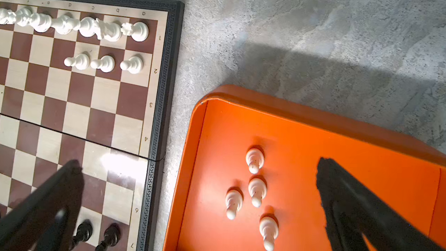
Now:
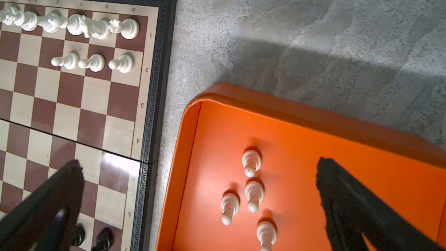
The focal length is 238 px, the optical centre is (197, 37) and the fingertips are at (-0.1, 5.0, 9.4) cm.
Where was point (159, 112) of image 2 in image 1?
[166, 112]
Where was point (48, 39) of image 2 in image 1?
[60, 40]
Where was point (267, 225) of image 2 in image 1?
[269, 221]
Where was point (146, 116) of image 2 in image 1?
[154, 115]
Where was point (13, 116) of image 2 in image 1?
[23, 115]
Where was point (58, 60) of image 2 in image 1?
[71, 60]
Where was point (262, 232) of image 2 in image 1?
[264, 227]
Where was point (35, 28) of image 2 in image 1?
[47, 29]
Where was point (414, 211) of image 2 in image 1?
[409, 207]
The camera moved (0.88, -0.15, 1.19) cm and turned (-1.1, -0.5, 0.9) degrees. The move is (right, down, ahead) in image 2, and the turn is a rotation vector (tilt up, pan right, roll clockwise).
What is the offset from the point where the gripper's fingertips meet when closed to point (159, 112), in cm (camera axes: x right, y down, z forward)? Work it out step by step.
In image 1: (166, 112)
Lens distortion: small, but non-square pixels can throw off triangulation
Estimated depth ≈ 22.2 cm
Right of the camera ≈ -3.6 cm
Down from the camera ≈ 6.6 cm
Offset = (right, down, depth) − fingertips = (-3.6, 6.6, 22.2) − (-0.1, 5.0, 9.4) = (-3.5, 1.6, 12.8) cm
Between the fingers? no
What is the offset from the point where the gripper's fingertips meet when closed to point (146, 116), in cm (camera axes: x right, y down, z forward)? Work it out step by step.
In image 1: (154, 115)
Lens distortion: small
With the camera's turn undone = (154, 115) rotated by (1.1, 0.5, -0.9) degrees = (158, 111)
Parallax in x = 158 − 146 = 12 px
Pixels from centre = 158 − 197 = -39 px
Depth = (focal length × move right − pixels from centre × move ahead) ÷ parallax = (238 × 0.88 − (-39) × 1.19) ÷ 12 = (209.44 − (-46.41)) ÷ 12 = 255.85 ÷ 12 = 21.3 cm
Right of the camera ≈ -4.6 cm
Down from the camera ≈ 6.6 cm
Offset = (right, down, depth) − fingertips = (-4.6, 6.6, 21.3) − (-0.1, 5.0, 9.4) = (-4.5, 1.6, 11.9) cm
Between the fingers? no
